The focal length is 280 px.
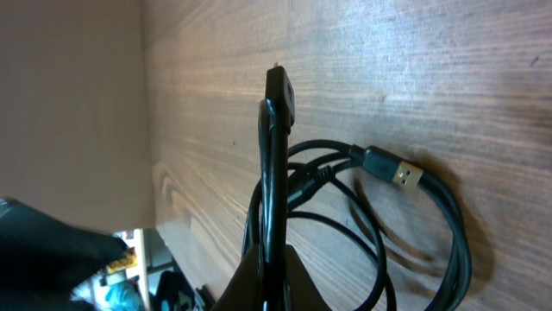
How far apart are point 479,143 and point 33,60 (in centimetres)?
82.1

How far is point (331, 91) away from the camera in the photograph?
0.708 ft

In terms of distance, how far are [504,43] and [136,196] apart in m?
0.842

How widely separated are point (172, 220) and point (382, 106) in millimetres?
616

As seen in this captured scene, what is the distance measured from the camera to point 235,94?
0.344 m

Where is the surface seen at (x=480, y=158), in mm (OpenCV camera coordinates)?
(105, 2, 140)

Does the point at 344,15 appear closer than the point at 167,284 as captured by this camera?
Yes

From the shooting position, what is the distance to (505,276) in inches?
5.37

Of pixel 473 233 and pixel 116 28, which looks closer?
pixel 473 233

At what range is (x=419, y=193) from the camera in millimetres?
167

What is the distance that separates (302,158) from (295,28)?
0.373 feet

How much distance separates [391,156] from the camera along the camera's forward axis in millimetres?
163

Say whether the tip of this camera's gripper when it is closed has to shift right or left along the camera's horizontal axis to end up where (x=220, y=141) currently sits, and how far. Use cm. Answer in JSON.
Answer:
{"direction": "left", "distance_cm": 7.4}

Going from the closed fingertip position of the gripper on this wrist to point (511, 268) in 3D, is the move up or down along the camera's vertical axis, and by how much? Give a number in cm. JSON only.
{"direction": "down", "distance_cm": 2.0}

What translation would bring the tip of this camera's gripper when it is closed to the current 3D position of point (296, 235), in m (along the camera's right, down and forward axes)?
(0.023, 0.043, 0.177)

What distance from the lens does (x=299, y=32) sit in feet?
0.781

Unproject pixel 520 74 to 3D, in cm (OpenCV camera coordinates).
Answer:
(11.1, -3.6, 12.4)

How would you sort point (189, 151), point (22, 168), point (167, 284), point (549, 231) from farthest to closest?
point (167, 284)
point (22, 168)
point (189, 151)
point (549, 231)

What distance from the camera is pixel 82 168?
0.699m

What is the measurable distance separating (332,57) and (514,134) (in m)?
0.125

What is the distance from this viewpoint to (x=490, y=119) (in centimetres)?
13.5

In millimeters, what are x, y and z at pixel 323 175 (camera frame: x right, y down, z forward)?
(35, 15, 198)

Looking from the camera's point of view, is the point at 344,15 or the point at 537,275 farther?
the point at 344,15

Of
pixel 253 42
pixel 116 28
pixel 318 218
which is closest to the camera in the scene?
pixel 318 218

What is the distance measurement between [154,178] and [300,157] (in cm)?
63.9

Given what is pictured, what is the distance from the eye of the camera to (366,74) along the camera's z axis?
0.620 ft

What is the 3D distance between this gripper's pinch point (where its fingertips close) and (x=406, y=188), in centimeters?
11.6
